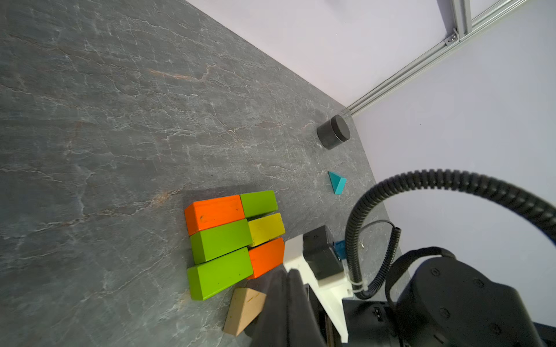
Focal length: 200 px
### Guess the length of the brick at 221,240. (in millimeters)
Approximately 67 mm

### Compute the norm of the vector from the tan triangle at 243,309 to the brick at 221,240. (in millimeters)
Approximately 71 mm

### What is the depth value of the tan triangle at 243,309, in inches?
Approximately 8.1 in

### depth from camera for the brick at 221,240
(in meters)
Approximately 0.215 m

